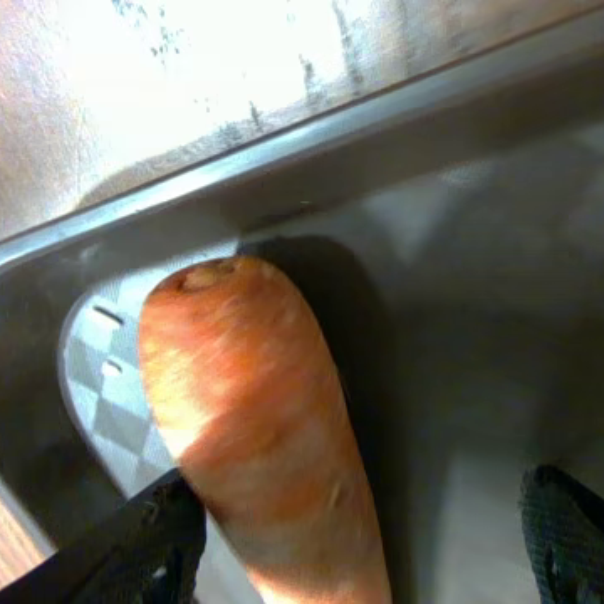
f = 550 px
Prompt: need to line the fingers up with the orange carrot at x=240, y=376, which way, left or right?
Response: left

